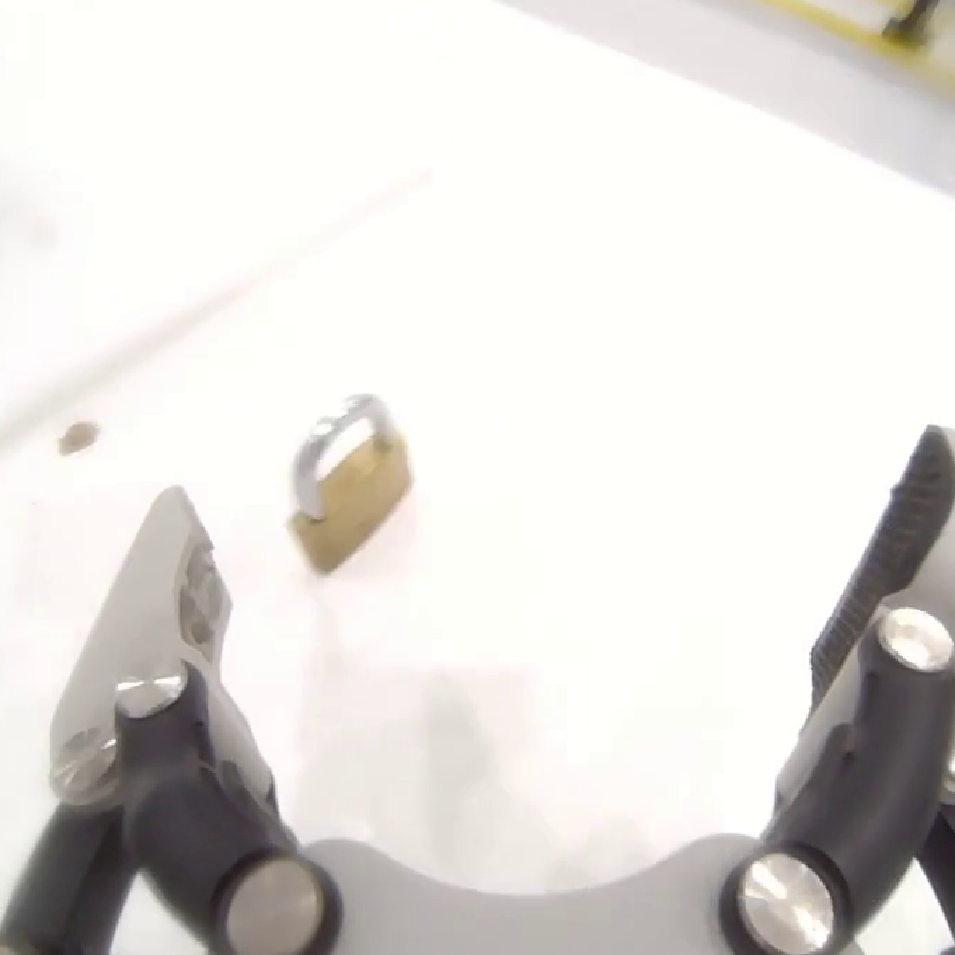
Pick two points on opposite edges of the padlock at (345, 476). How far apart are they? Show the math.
True size ~ 4.6 cm
Edges: (293, 533), (393, 426)
Apparent size = sqrt((393 - 293)**2 + (533 - 426)**2) = 146 px
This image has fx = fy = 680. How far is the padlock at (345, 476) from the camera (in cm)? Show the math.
Distance from the camera = focal length * true size / apparent size = 680 * 4.6 / 146 = 21.4 cm
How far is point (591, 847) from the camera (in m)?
0.191
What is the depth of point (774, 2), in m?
1.705
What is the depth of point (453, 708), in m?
0.207
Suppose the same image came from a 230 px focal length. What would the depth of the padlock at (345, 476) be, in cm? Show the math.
Distance from the camera = focal length * true size / apparent size = 230 * 4.6 / 146 = 7.2 cm
